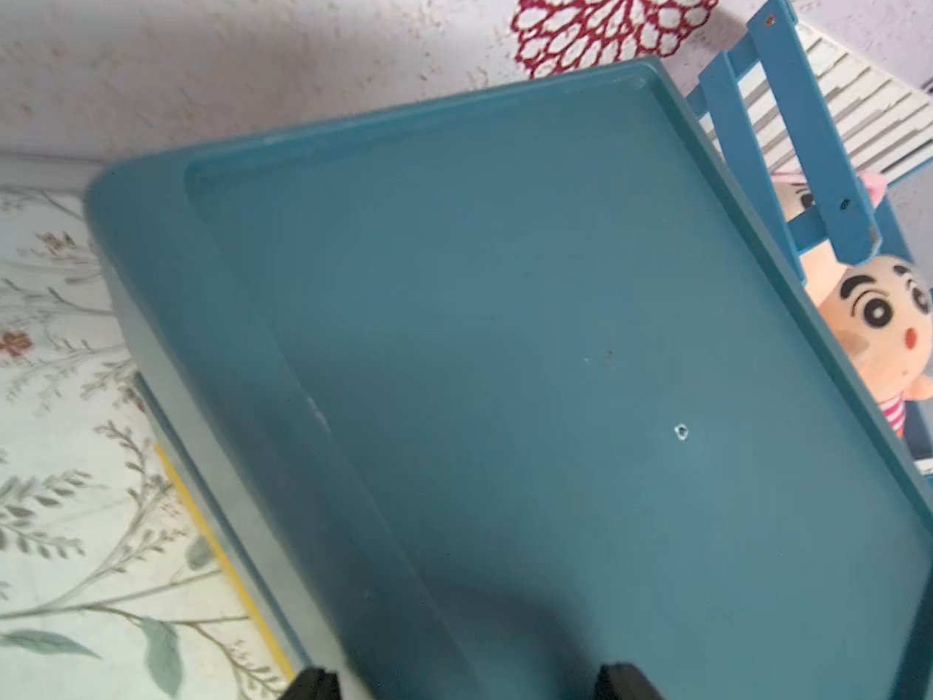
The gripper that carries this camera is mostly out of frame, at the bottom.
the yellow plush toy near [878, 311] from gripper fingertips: 44 centimeters
